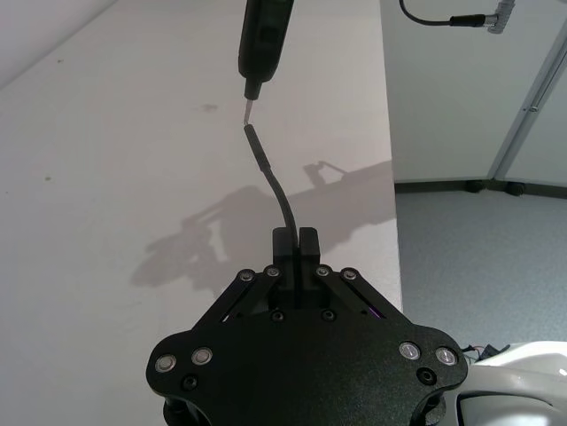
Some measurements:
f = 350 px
Pixel (x=126, y=396) — depth? 22.0 cm
Estimate the true distance between pixel (x=505, y=256) and pixel (x=46, y=250). 161.9 cm
checking depth order, pixel (x=279, y=334) or pixel (x=46, y=250) nearer the camera? Pixel (x=279, y=334)
Compute the depth of pixel (x=386, y=316) in camera coordinates. 13.3 cm
Give an estimate of the distance between pixel (x=279, y=334) and pixel (x=126, y=396). 16.6 cm
distance pixel (x=386, y=316) and pixel (x=508, y=265) 156.7 cm
